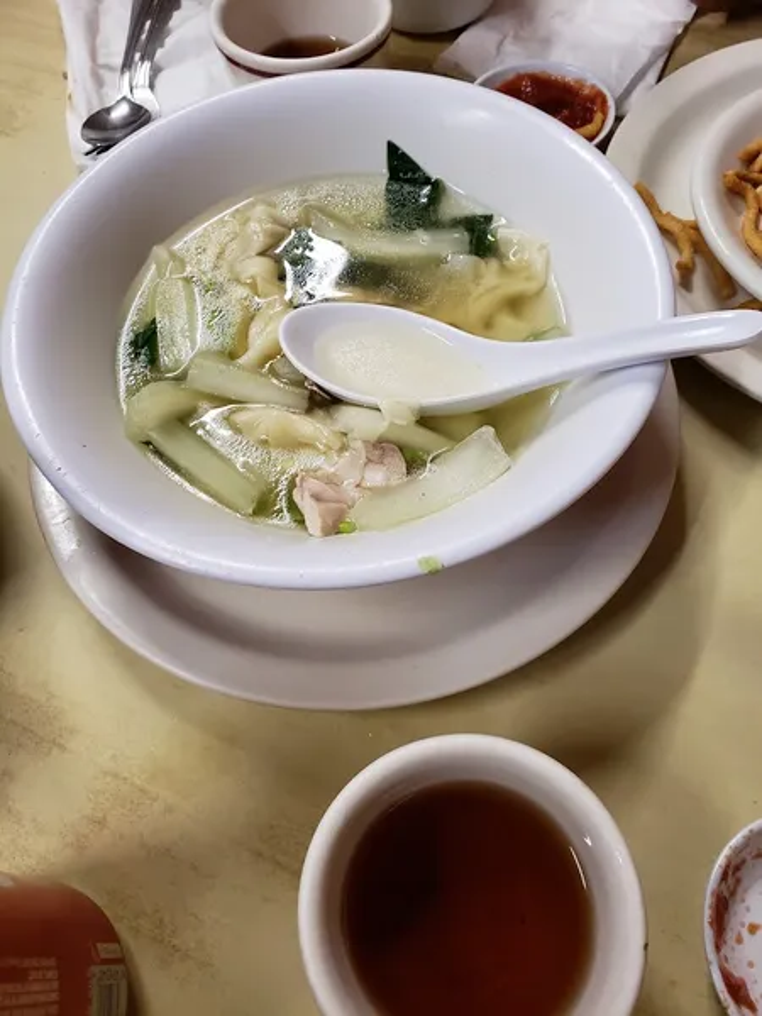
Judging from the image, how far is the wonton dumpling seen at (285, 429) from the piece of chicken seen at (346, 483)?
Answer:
1.4 in
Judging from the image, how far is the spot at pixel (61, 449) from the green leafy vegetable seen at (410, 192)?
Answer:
6.8 in
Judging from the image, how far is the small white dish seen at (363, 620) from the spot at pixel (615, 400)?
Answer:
4.2 in
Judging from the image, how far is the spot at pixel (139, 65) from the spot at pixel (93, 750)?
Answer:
11.9 in
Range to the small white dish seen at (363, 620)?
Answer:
18.4 in
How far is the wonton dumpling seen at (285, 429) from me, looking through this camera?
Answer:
19.6 in
